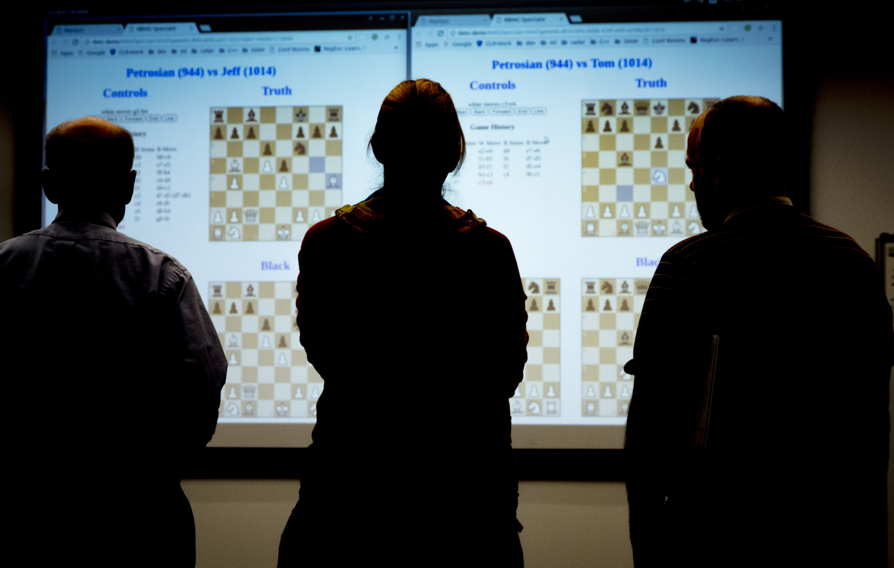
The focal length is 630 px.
- viewer distance to the jacket hood seen at [409, 217]: 4.2 feet
- viewer distance to the spot at [182, 328]: 4.9 feet
- viewer distance to the shirt collar seen at [761, 205]: 4.1 feet
